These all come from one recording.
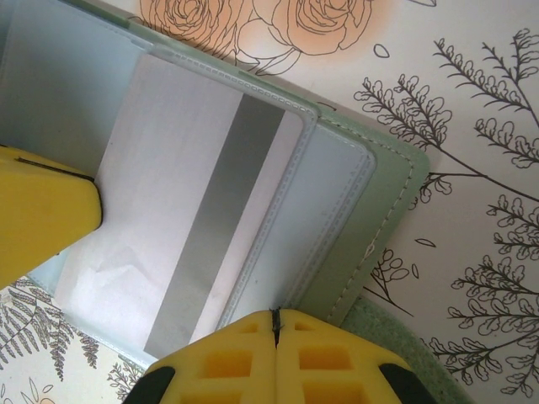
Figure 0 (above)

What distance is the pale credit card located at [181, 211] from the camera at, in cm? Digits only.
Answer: 9.6
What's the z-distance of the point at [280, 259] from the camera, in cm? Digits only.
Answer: 9.0
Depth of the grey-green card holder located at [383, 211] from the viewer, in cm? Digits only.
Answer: 8.5
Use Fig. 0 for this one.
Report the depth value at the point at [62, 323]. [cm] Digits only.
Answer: 12.8
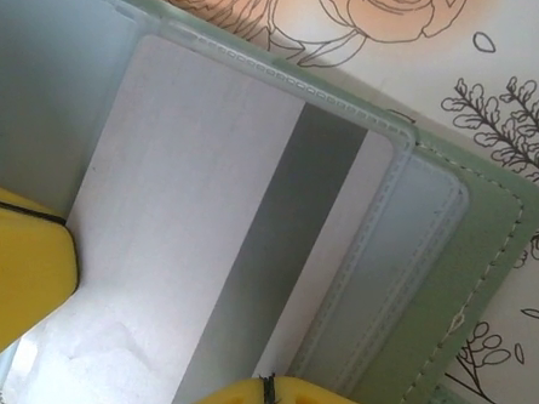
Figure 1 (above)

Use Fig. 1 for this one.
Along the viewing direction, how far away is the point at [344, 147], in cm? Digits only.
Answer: 8.9
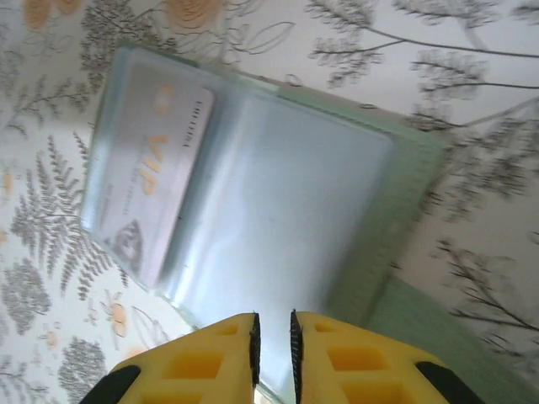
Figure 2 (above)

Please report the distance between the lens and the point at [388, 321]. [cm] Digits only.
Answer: 10.0
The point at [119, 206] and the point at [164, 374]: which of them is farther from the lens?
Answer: point at [119, 206]
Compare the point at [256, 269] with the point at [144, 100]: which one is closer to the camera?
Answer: point at [256, 269]
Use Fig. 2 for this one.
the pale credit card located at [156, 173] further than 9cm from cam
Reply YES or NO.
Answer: YES
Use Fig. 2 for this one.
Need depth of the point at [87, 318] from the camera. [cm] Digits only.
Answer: 19.1
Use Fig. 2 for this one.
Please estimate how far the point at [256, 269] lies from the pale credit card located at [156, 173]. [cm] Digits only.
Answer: 6.1
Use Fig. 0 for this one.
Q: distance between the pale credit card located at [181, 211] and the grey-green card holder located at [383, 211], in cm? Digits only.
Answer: 5.6
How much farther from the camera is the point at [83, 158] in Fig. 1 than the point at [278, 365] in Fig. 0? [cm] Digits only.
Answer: 4.0
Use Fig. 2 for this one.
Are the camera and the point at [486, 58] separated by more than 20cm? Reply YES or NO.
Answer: NO
